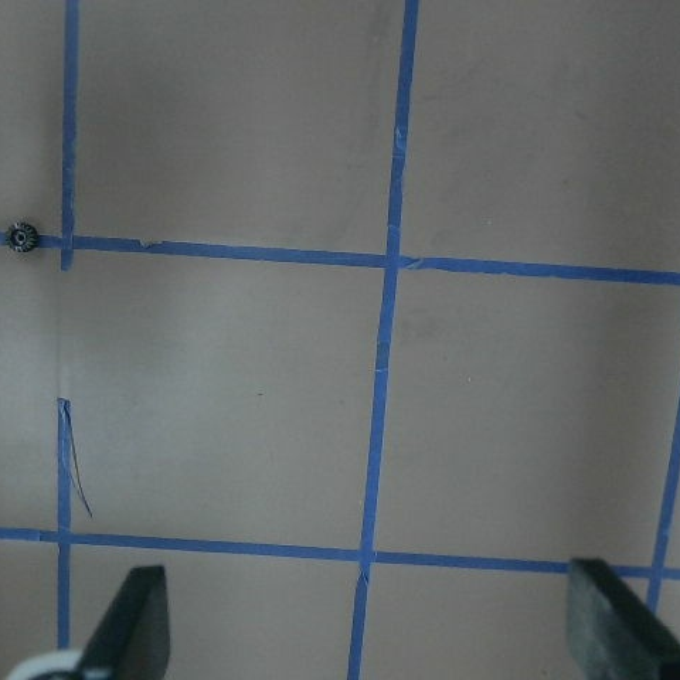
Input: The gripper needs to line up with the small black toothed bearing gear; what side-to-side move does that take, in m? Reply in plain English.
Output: 0.235 meters to the left to line up with the small black toothed bearing gear.
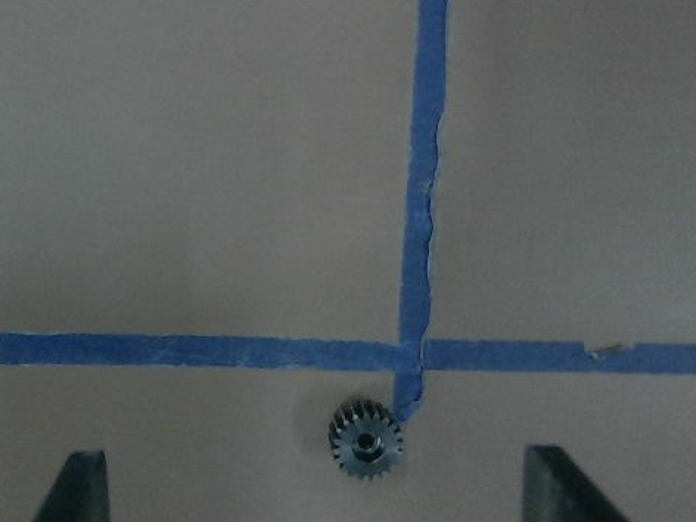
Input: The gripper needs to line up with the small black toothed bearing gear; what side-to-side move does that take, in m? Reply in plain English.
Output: 0.021 meters to the right to line up with the small black toothed bearing gear.
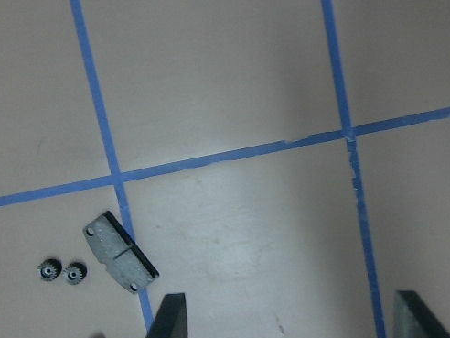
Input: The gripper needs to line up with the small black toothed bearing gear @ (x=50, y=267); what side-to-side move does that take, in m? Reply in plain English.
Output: 0.232 meters to the left to line up with the small black toothed bearing gear @ (x=50, y=267).
